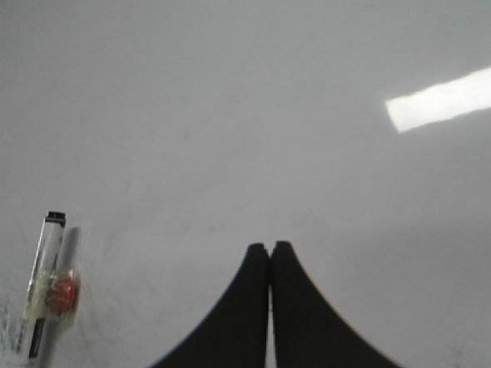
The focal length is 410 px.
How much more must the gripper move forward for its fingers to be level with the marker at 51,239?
Approx. 20.0 centimeters.

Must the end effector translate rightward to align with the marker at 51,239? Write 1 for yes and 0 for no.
0

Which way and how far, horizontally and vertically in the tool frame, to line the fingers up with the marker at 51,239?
17.9 centimeters left; 11.0 centimeters down.

